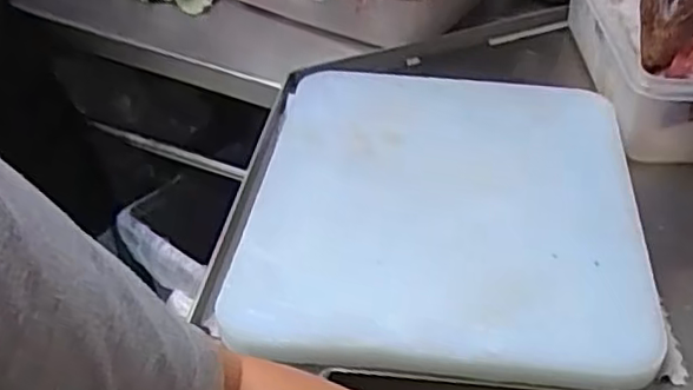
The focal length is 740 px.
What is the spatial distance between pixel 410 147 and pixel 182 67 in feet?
1.24

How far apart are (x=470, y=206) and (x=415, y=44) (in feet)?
1.13

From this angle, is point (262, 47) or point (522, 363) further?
point (262, 47)

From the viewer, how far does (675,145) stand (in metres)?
0.75

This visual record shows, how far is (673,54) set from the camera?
0.72m

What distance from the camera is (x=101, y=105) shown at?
129.6 centimetres

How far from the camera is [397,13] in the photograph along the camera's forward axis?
935 millimetres

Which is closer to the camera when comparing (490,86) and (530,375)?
(530,375)

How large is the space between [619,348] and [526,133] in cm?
29.4

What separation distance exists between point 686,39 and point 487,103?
0.701ft

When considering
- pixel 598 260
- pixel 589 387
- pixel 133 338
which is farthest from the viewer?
pixel 598 260

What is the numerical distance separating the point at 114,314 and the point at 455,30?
0.76 metres

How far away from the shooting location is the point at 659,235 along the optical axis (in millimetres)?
684

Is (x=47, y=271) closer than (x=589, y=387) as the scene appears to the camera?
Yes

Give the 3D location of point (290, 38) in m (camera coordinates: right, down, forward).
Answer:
(-0.074, -0.214, 1.036)

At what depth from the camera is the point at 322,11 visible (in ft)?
3.27

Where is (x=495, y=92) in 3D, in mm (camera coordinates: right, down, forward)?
(167, -115, 819)

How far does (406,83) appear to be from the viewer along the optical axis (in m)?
0.85

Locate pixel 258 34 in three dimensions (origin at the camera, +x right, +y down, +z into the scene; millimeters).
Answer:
(-119, -222, 1055)

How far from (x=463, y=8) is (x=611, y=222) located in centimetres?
43.5

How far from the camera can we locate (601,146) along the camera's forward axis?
698mm

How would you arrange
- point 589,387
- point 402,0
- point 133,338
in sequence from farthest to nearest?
point 402,0, point 589,387, point 133,338

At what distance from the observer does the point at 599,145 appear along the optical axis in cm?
70.4
